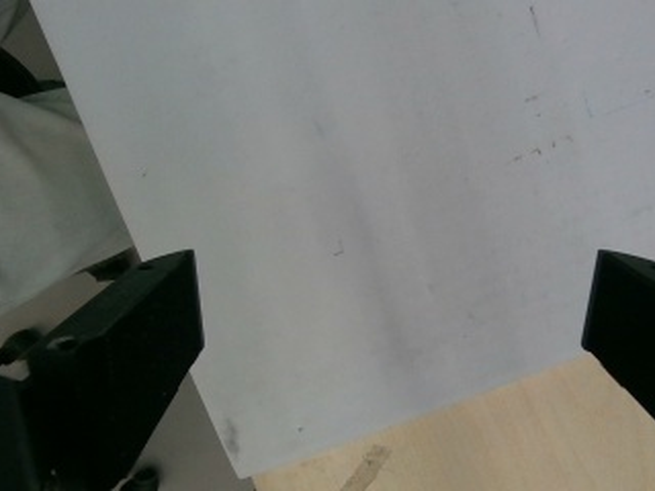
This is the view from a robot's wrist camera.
Input: Tell me if the white board at (410, 154) is beyond 530 mm from the camera. Return a boolean. Not visible? Then just say not visible.
Output: False.
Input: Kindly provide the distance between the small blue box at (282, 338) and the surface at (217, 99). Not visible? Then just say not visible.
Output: not visible
